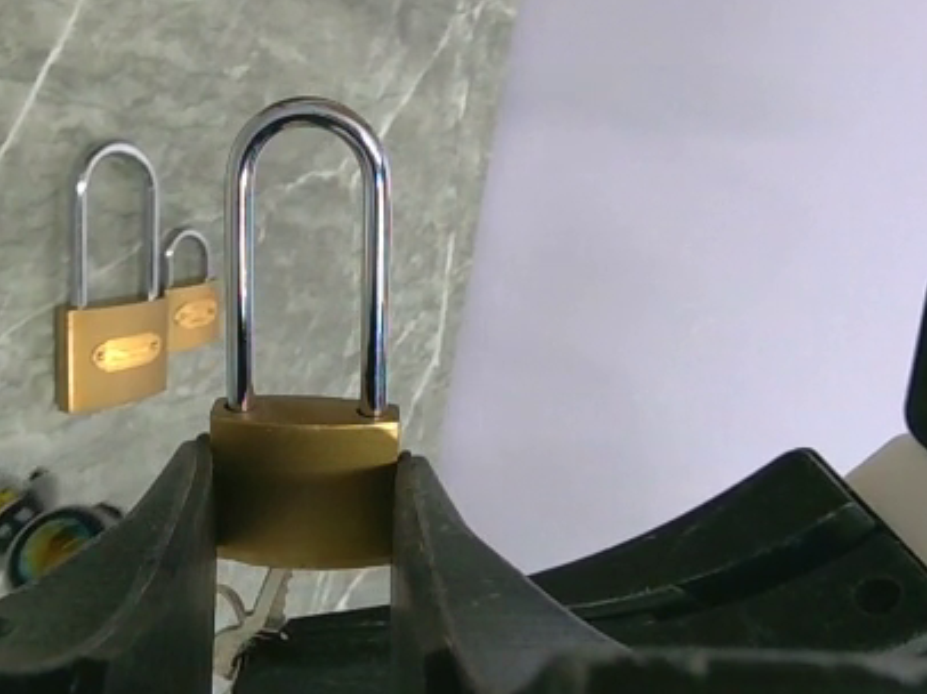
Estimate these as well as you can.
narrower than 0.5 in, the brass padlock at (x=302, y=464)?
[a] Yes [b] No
[b]
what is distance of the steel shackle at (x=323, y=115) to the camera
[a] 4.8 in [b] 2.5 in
[a]
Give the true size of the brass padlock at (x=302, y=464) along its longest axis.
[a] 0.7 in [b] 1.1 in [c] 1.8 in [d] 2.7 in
[d]
